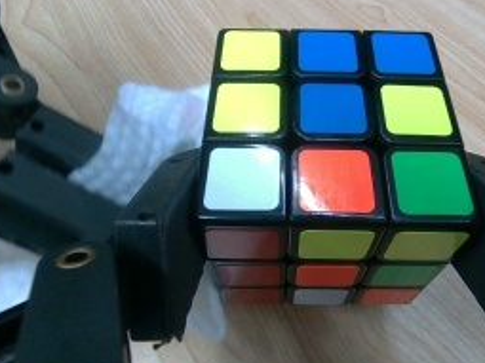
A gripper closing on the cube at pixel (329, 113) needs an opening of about 5 cm.
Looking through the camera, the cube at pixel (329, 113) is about 8 cm away.
